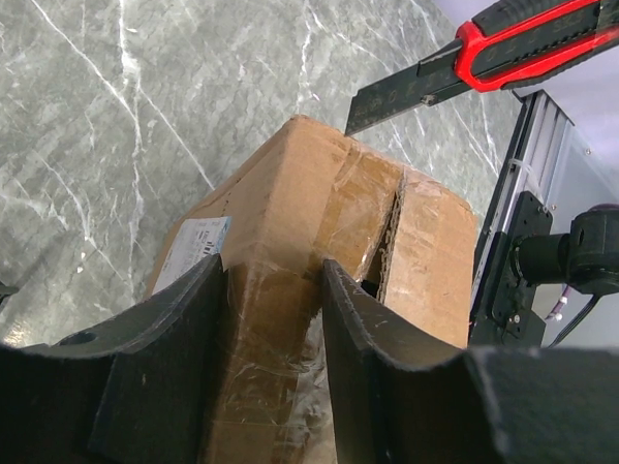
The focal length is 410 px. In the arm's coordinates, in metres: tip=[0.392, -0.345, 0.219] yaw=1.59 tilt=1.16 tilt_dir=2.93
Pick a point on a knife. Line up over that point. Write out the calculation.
Knife: at (560, 20)
Going straight down, the gripper lands at: (270, 266)
Gap right in the picture ≈ 0.069 m
Gap up in the picture ≈ 0.079 m
Picture right, in the arm's axes = (cos(yaw), sin(yaw)) = (cos(1.59), sin(1.59)) = (-0.019, 1.000)
Picture up, in the arm's axes = (-sin(yaw), cos(yaw)) = (-1.000, -0.019)
Move = gap right · picture right + gap up · picture up = 0.069 · (-0.019, 1.000) + 0.079 · (-1.000, -0.019) = (-0.080, 0.067) m
New position = tip + move = (0.392, -0.345) + (-0.080, 0.067) = (0.312, -0.278) m
Distance to move = √((-0.080)² + 0.067²) = 0.104 m
Lined up to begin with (within 0.02 m)? 0.104 ≥ 0.02, so no
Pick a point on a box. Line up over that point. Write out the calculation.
Box: at (314, 195)
Going straight down, the gripper lands at: (270, 266)
Gap right in the picture ≈ 0.009 m
Gap up in the picture ≈ 0.025 m
Picture right, in the arm's axes = (cos(yaw), sin(yaw)) = (cos(1.59), sin(1.59)) = (-0.019, 1.000)
Picture up, in the arm's axes = (-sin(yaw), cos(yaw)) = (-1.000, -0.019)
Move = gap right · picture right + gap up · picture up = 0.009 · (-0.019, 1.000) + 0.025 · (-1.000, -0.019) = (-0.025, 0.009) m
New position = tip + move = (0.392, -0.345) + (-0.025, 0.009) = (0.367, -0.336) m
Distance to move = √((-0.025)² + 0.009²) = 0.027 m
Lined up to begin with (within 0.02 m)? 0.027 ≥ 0.02, so no
